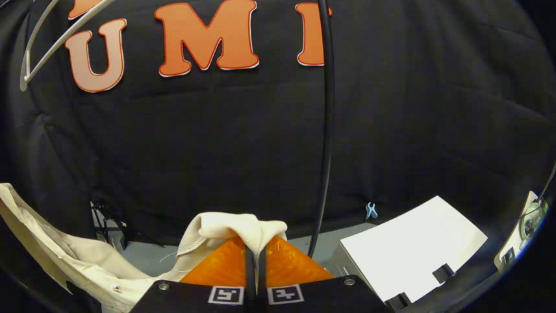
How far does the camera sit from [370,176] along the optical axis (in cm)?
119.2

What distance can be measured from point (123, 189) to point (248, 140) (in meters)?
0.730

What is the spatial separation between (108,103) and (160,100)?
250 mm

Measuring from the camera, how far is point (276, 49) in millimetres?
700

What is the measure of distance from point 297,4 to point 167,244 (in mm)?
1705

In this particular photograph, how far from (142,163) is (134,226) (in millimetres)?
587

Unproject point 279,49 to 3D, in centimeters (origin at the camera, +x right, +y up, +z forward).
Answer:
(1.8, 46.3, 70.2)

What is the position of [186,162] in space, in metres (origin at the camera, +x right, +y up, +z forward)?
(-0.401, -0.035, 0.850)

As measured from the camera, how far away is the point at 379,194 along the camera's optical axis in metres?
1.304

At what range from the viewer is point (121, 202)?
89.2 cm

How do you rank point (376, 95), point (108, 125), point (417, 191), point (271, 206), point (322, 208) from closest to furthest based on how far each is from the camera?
1. point (322, 208)
2. point (108, 125)
3. point (376, 95)
4. point (271, 206)
5. point (417, 191)

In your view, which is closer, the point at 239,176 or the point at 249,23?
the point at 249,23

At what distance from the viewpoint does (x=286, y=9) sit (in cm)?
62.5

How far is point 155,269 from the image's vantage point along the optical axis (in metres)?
0.984

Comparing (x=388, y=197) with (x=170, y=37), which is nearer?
(x=170, y=37)

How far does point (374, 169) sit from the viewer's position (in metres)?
1.169

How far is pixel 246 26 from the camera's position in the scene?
62.4 centimetres

